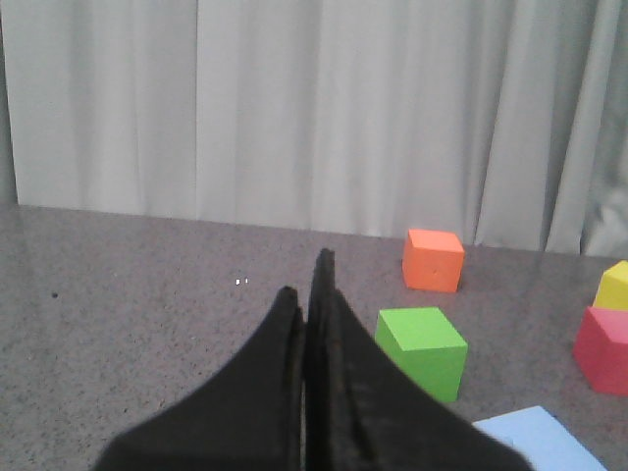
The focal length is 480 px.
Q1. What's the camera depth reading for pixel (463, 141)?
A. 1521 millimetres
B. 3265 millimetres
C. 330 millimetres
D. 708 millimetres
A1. D. 708 millimetres

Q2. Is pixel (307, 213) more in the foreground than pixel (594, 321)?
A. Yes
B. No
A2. B. No

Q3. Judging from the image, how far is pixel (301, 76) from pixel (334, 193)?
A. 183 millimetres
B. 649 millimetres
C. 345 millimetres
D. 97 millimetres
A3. A. 183 millimetres

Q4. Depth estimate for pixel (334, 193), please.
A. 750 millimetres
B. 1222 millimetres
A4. A. 750 millimetres

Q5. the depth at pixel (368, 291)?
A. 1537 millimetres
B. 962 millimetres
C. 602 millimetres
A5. C. 602 millimetres

